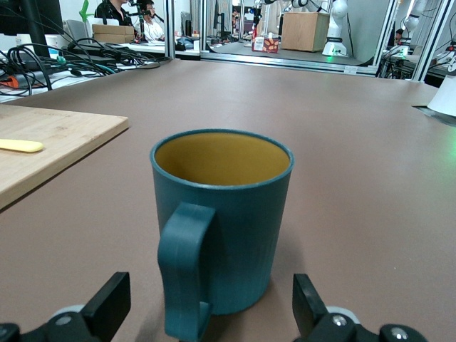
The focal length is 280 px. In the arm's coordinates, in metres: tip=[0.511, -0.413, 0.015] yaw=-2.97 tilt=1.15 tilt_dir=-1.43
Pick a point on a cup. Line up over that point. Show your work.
Cup: pixel (221, 179)
Spot straight below the gripper: (212, 304)
Error right in the image ≈ 0.003 m
Error up in the image ≈ 0.058 m
Image right, in the arm's axes = (cos(yaw), sin(yaw)) = (cos(-2.97), sin(-2.97)) = (-0.985, -0.171)
Image up, in the arm's axes = (-sin(yaw), cos(yaw)) = (0.171, -0.985)
Move = error right × image right + error up × image up = 0.003 × (-0.985, -0.171) + 0.058 × (0.171, -0.985) = (0.007, -0.058) m
Target = tip + move = (0.511, -0.413) + (0.007, -0.058) = (0.518, -0.471) m
Length of the move = √(0.007² + (-0.058)²) = 0.058 m
Lined up before moving (within 0.02 m)? 0.058 ≥ 0.02, so no
